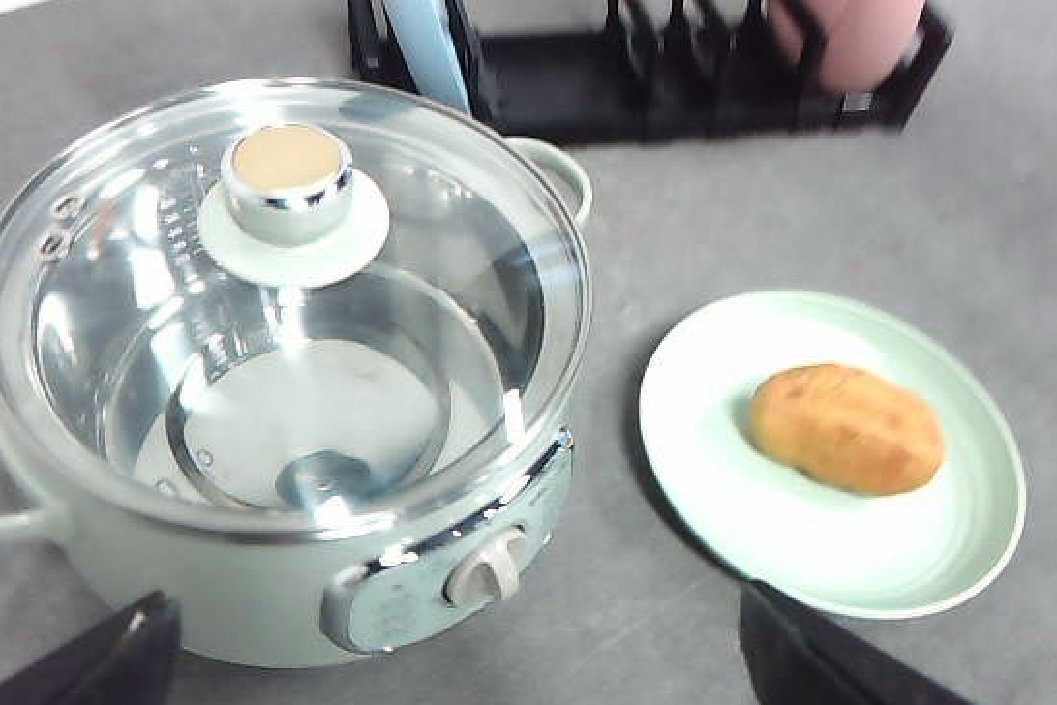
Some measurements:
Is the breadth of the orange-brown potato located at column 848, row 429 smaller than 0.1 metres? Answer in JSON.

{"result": true}

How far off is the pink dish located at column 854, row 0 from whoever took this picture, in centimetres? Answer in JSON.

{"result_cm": 56}

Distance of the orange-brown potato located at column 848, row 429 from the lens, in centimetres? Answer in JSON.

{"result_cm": 44}

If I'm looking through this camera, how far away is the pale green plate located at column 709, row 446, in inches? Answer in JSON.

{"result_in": 19}

